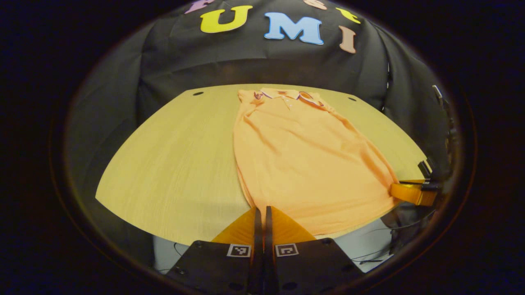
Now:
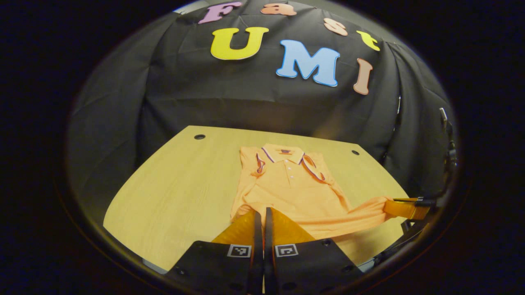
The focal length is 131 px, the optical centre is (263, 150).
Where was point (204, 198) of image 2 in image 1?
[205, 128]
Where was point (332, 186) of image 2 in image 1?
[333, 113]
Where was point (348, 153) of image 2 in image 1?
[345, 98]
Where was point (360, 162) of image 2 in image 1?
[358, 105]
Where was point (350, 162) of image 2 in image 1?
[348, 104]
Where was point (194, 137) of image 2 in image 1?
[192, 95]
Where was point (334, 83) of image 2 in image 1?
[321, 42]
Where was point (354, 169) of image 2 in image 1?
[353, 110]
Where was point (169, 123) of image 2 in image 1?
[166, 94]
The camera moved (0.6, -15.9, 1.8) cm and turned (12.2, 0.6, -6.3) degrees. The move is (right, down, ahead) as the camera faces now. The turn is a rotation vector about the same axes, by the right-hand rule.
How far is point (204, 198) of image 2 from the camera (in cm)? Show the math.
Same point in image 1: (205, 128)
Lens distortion: too large to triangulate
Depth by eye ≈ 30.3 cm
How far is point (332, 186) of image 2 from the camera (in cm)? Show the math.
Same point in image 1: (333, 113)
Lens distortion: too large to triangulate
Depth by eye ≈ 37.9 cm
